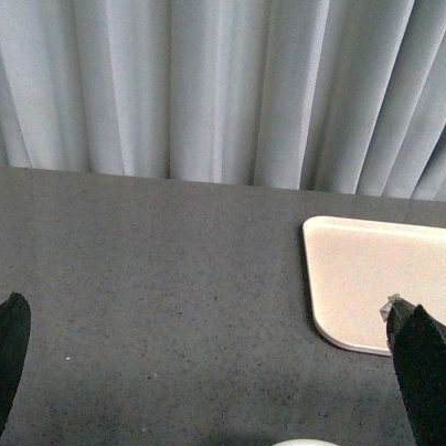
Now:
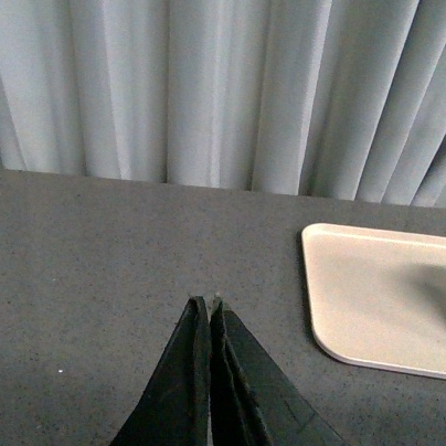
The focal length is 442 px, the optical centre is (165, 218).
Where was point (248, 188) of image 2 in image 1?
[250, 183]
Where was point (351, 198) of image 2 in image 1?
[352, 192]
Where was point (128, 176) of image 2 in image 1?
[132, 172]
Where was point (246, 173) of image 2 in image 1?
[248, 169]
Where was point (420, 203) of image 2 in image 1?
[420, 196]
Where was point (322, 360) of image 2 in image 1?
[323, 346]
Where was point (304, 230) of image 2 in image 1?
[305, 223]
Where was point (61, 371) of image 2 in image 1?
[68, 358]
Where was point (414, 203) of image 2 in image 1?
[414, 196]
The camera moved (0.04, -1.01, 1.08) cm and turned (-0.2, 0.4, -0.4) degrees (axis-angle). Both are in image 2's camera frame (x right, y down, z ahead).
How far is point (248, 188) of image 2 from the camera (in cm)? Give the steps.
Same point in image 1: (250, 183)
Lens distortion: small
Corrected for the turn = (250, 183) rotated by (0.2, -0.4, 0.4) degrees = (247, 182)
Disparity in y = 182 - 188 = -6 px, too small to triangulate
Depth: about 72.3 cm
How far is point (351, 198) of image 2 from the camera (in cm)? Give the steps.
Same point in image 1: (352, 192)
Lens distortion: small
Corrected for the turn = (352, 192) rotated by (0.2, -0.4, 0.4) degrees = (349, 192)
Disparity in y = 192 - 198 = -6 px, too small to triangulate
Depth: about 68.1 cm
